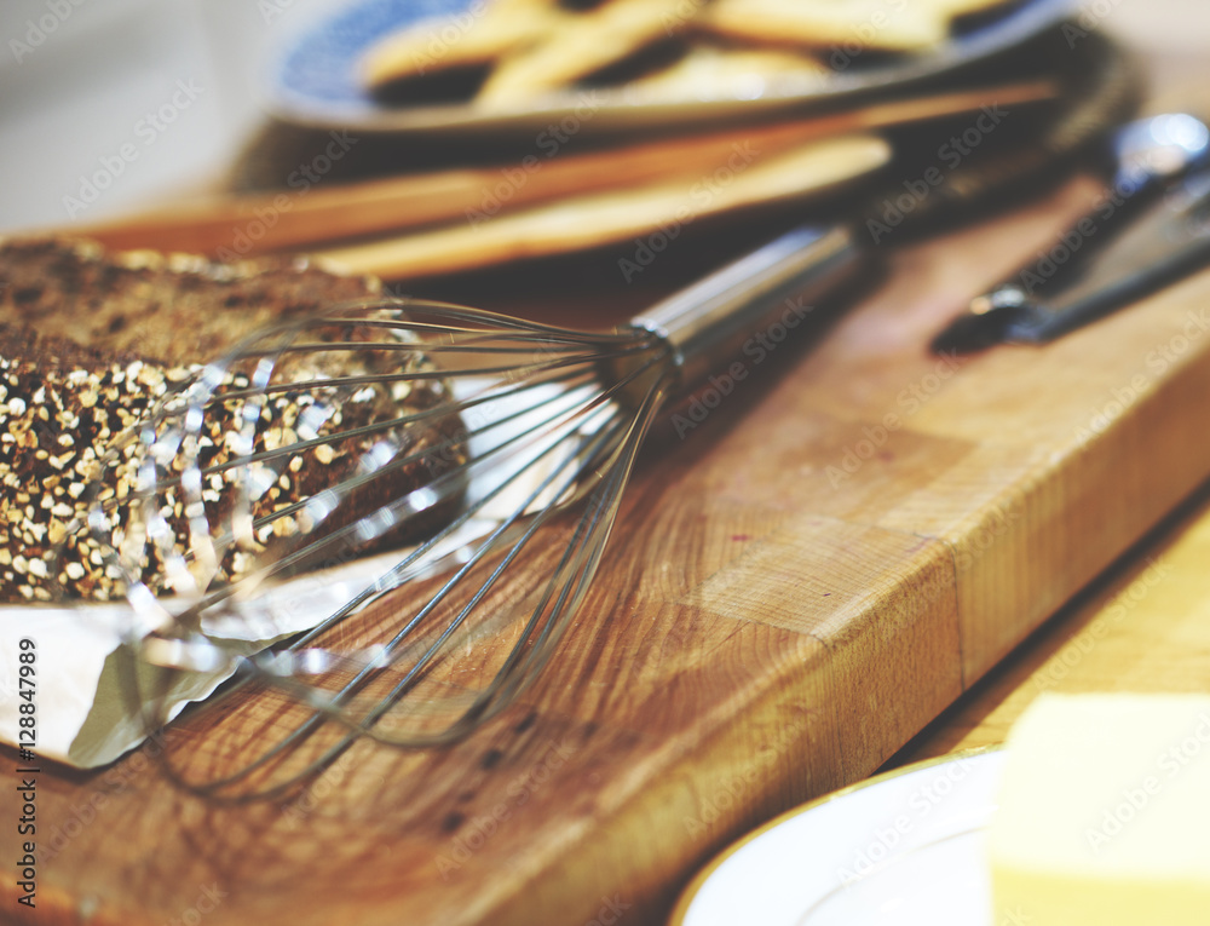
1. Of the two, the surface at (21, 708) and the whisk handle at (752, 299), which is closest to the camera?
The surface at (21, 708).
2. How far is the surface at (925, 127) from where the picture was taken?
~55.8 centimetres.
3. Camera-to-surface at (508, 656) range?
~35.5 centimetres.
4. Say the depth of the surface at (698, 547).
~38.9 centimetres.
